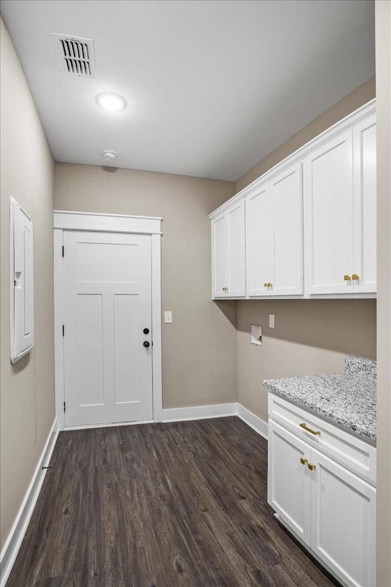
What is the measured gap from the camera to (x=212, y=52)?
1893 mm

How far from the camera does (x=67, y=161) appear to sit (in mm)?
3373

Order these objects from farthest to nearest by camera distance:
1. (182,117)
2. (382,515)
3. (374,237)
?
(182,117) > (374,237) > (382,515)

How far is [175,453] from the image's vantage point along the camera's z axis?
2875 mm

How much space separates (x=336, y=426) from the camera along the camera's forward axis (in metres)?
1.53

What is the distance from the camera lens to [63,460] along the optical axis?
2742 millimetres

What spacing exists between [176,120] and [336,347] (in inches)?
81.9

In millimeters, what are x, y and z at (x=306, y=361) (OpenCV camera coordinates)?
(885, 536, 2648)

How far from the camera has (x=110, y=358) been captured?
3516mm

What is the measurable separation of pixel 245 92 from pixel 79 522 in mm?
2922

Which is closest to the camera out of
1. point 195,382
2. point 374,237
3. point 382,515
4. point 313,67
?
point 382,515

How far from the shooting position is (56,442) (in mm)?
3084

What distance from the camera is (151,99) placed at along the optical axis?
2332mm

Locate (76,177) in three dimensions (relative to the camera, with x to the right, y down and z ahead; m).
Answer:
(-1.23, -1.20, 3.44)

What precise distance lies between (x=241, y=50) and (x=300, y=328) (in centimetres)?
195

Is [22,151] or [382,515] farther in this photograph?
[22,151]

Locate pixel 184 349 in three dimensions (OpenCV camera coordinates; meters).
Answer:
(-0.13, 0.63, 3.75)

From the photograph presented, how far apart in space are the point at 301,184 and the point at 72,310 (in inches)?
97.7

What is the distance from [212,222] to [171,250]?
58 cm

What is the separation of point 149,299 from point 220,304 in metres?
0.83

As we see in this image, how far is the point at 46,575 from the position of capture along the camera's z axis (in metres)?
1.62

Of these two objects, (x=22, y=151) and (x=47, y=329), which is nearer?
(x=22, y=151)

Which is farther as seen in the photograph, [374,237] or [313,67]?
[313,67]
